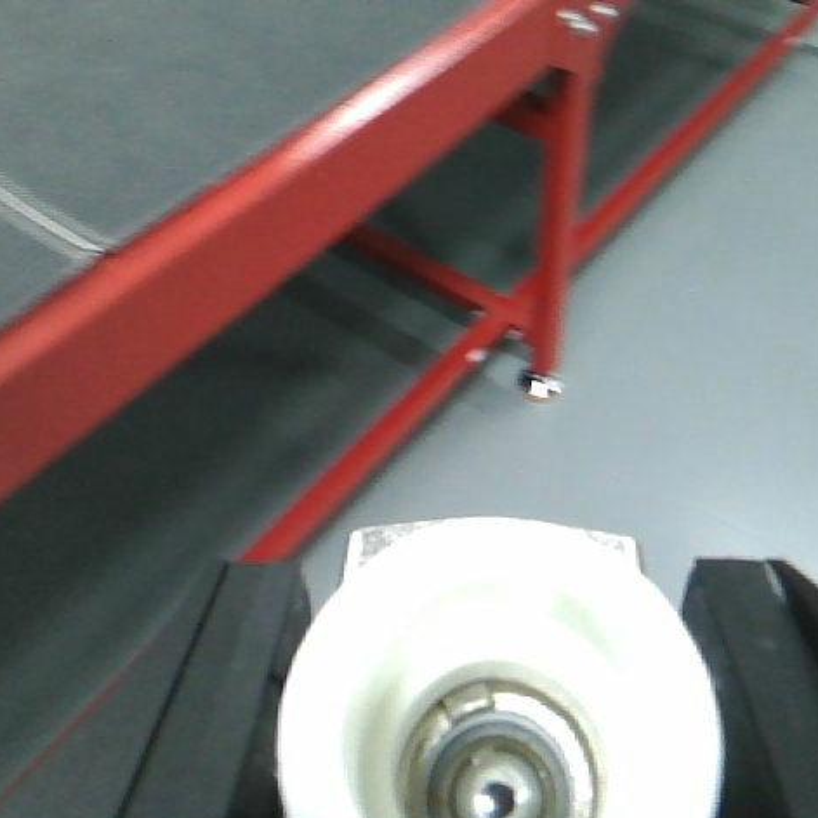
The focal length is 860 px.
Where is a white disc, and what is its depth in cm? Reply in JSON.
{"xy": [527, 603], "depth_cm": 11.1}
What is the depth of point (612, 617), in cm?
10.5
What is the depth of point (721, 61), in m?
2.116
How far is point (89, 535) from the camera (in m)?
1.309
